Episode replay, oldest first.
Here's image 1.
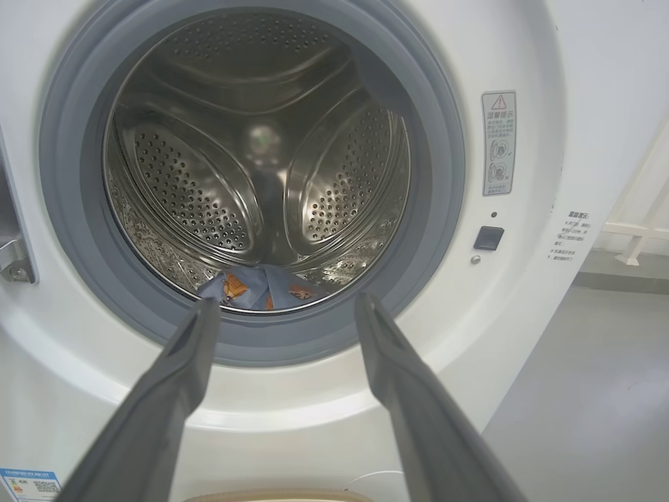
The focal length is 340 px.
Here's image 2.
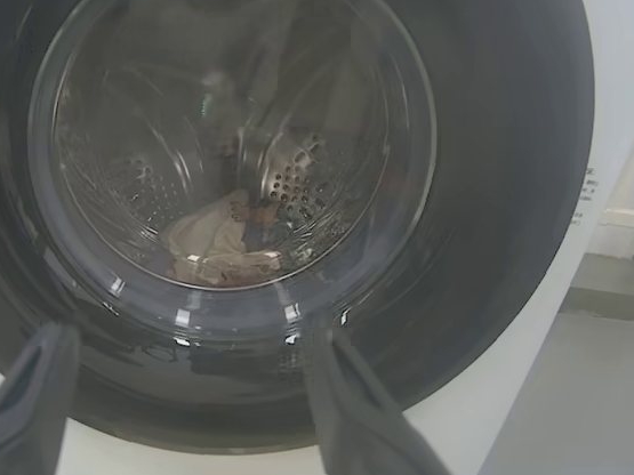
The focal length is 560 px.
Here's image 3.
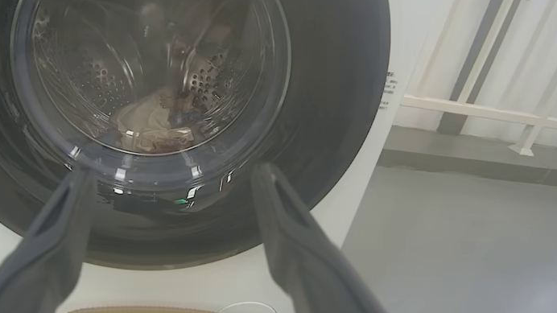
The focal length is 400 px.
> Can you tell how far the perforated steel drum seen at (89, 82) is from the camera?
39.8 centimeters
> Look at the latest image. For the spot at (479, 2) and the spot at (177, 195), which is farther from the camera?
The spot at (479, 2)
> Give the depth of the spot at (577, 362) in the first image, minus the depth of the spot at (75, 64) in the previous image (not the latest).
55.2 centimeters
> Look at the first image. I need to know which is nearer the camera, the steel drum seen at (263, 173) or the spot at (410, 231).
The spot at (410, 231)
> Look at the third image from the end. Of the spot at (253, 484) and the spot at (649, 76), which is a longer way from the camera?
The spot at (253, 484)
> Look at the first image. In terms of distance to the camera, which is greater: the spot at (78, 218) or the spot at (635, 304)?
The spot at (635, 304)
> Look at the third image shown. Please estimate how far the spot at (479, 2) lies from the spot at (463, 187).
61.0 centimeters
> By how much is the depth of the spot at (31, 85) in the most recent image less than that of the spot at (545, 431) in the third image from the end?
32.6 centimeters
